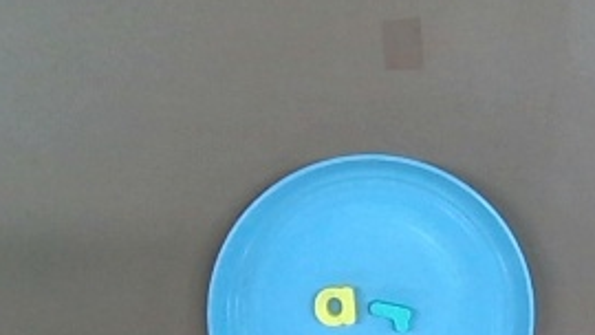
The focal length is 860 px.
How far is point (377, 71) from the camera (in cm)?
52.1
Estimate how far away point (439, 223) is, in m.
0.530
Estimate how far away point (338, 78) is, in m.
0.521
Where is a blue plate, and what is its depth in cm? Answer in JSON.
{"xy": [371, 298], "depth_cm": 53.7}
